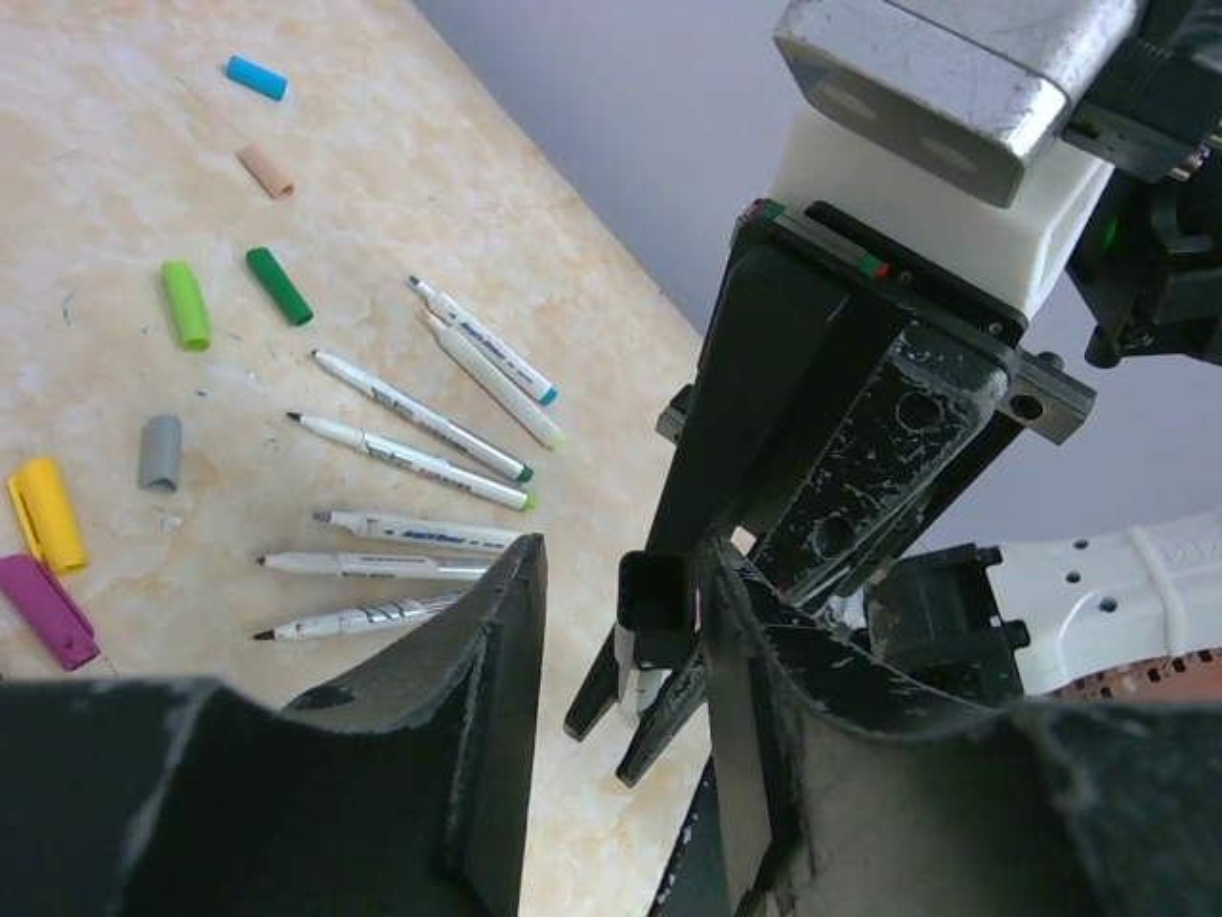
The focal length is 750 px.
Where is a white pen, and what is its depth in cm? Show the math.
Pixel: (371, 444)
Opposite edges: (289, 415), (533, 504)
Span in the image = sqrt((533 - 289)^2 + (504 - 415)^2) = 260 px
True span: about 13.0 cm
Depth = focal length * true span / span in the image = 750 * 13.0 / 260 = 37.5 cm
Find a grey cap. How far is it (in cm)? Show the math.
Pixel: (163, 430)
Opposite edges: (160, 415), (160, 490)
Span in the image = 490 - 415 = 75 px
True span: about 3.0 cm
Depth = focal length * true span / span in the image = 750 * 3.0 / 75 = 30.0 cm
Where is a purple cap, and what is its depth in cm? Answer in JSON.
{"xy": [35, 593], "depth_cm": 23.7}
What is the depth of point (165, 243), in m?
0.345
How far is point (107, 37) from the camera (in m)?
0.384
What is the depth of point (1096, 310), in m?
0.220
